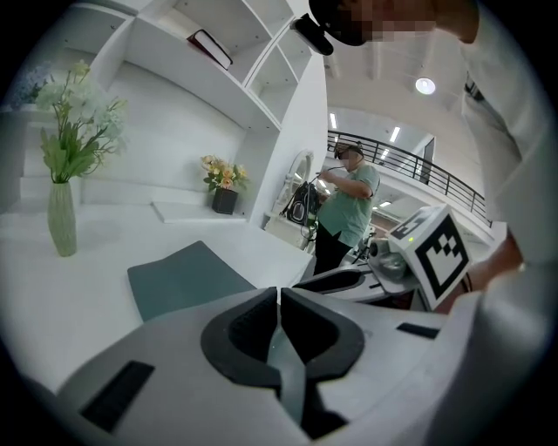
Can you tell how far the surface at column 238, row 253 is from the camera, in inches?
14.6
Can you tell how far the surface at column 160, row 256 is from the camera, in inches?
8.6
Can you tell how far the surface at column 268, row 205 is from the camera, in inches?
51.0
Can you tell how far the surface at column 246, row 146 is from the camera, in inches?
27.1
